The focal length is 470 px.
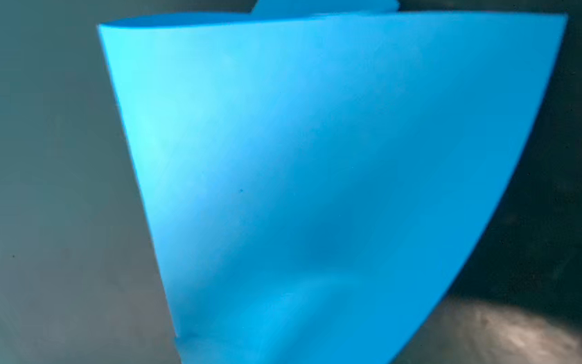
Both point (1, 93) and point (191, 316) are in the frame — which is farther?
point (1, 93)

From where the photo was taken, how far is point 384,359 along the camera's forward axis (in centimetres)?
11.7

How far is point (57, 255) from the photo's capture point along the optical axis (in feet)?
0.777

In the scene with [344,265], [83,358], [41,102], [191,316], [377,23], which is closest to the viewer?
[377,23]

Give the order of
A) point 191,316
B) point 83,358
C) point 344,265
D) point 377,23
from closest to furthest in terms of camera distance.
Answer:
1. point 377,23
2. point 344,265
3. point 191,316
4. point 83,358

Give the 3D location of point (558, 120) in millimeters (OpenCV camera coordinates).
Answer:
(46, -9, 90)

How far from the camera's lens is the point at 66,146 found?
19.3 cm

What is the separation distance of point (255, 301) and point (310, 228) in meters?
0.030

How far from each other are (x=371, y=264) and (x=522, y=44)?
0.164 feet

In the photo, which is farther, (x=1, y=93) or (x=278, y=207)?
(x=1, y=93)

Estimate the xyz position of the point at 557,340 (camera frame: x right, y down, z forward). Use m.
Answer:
(0.053, 0.031, 0.100)

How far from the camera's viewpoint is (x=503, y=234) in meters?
0.101

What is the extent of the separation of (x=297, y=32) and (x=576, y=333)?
78 mm

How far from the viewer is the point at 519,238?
0.099 meters

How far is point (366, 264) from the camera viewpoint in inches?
4.41

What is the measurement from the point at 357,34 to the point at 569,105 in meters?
0.038

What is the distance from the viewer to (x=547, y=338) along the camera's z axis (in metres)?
0.101

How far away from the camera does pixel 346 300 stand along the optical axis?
0.385ft

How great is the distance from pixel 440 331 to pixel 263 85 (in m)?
0.069

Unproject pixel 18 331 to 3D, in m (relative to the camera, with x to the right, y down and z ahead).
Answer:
(-0.216, 0.110, 0.330)

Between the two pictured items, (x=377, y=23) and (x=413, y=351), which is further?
(x=413, y=351)

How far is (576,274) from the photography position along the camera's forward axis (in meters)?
0.095

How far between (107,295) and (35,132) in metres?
0.080
